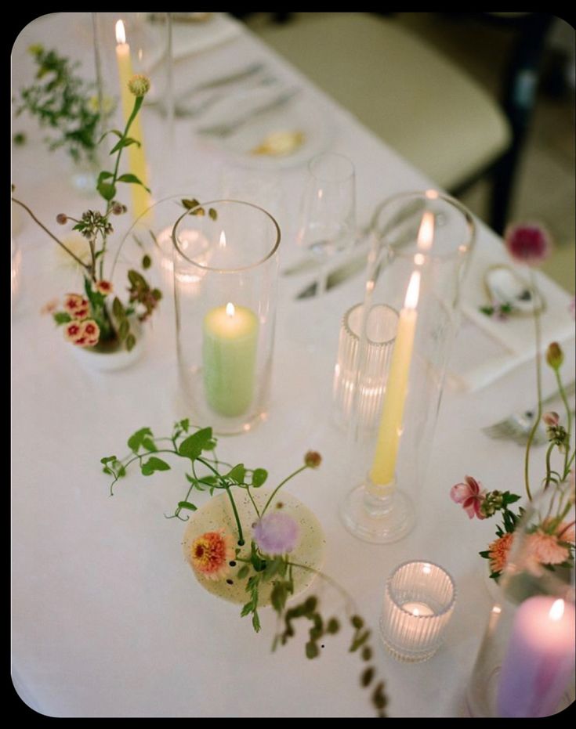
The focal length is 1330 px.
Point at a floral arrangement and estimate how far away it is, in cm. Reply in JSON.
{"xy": [260, 548], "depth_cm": 116.0}
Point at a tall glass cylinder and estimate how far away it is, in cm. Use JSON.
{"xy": [416, 356], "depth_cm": 130.6}
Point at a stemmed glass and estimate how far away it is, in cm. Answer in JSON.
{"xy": [327, 210], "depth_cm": 141.9}
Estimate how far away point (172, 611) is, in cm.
122.0
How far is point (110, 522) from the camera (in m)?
1.282
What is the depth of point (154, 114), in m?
1.694
